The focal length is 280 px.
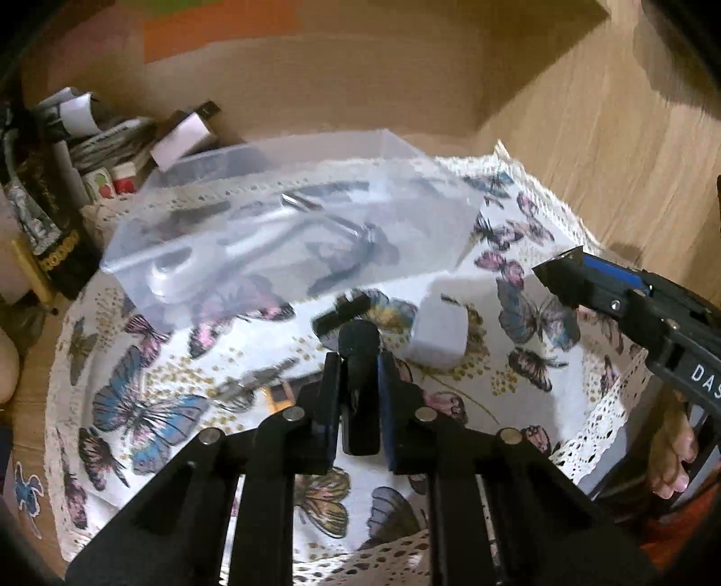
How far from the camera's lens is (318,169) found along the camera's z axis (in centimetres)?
32.1

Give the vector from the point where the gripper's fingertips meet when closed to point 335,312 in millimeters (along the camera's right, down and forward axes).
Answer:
(-16, -21, 49)

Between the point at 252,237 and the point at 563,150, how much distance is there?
0.391 meters

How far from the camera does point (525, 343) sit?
18.7 centimetres

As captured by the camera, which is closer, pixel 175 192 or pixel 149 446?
pixel 149 446

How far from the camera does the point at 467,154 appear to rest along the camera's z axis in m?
0.451

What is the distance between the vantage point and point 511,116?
12.83 inches

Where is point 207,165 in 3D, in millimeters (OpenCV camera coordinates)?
(-156, -128, 231)

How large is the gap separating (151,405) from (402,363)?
0.555ft

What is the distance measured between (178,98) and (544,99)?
500 mm

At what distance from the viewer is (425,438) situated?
7.0cm

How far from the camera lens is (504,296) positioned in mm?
219

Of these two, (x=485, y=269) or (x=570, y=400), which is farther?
(x=485, y=269)

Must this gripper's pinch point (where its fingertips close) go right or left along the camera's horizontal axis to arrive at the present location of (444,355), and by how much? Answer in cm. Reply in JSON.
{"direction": "right", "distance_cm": 4.6}

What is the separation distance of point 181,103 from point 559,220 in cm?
53.8

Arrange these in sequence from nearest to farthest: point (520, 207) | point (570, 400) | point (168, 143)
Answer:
point (570, 400) < point (168, 143) < point (520, 207)

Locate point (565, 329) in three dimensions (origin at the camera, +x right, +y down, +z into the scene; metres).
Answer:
(0.175, 0.033, 0.186)

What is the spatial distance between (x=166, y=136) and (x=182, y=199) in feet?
0.269

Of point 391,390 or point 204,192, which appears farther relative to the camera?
point 204,192

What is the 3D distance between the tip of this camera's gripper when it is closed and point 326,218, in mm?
80

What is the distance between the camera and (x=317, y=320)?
6.89 inches

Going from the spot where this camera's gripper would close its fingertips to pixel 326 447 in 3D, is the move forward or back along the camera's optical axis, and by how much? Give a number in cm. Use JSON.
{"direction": "back", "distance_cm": 6.2}

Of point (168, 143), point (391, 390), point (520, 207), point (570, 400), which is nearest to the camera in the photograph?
point (391, 390)

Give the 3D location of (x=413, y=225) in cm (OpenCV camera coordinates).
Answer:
(3.6, -4.4, 18.0)

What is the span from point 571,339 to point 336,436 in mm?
211

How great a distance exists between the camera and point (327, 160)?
0.307 m

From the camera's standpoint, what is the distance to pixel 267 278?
0.169 meters
